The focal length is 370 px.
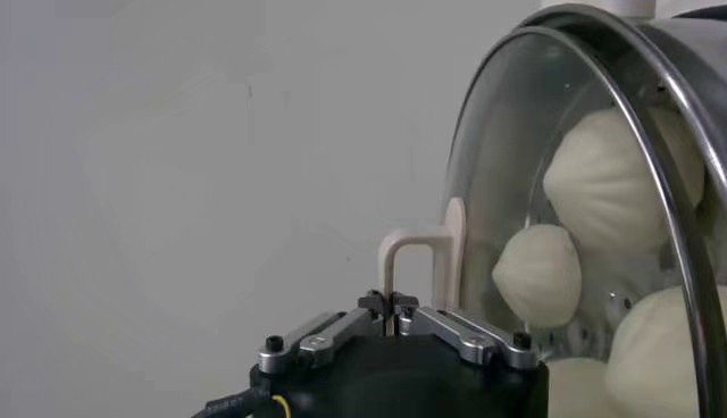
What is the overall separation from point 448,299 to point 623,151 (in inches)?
5.16

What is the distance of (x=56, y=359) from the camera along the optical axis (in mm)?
544

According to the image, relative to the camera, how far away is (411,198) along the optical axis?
1.690 ft

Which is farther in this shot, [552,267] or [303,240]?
[303,240]

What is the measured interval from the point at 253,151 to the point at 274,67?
4.47 inches

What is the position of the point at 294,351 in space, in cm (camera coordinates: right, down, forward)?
(-3.0, 5.8, 15.6)

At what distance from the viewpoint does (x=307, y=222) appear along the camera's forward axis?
51.9 cm

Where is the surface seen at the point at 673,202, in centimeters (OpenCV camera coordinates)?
(9.7, -0.3, 11.7)

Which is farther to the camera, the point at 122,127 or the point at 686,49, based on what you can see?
the point at 122,127

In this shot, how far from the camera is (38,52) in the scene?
49.4 centimetres

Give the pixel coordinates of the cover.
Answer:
[517, 148]

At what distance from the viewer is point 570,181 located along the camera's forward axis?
0.187 metres

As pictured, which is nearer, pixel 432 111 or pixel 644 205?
pixel 644 205

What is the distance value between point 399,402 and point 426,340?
0.047 m

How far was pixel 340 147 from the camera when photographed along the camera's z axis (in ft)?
1.660

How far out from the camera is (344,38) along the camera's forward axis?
0.484 m

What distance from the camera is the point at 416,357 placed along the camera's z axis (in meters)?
0.156

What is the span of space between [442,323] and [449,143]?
1.179 feet
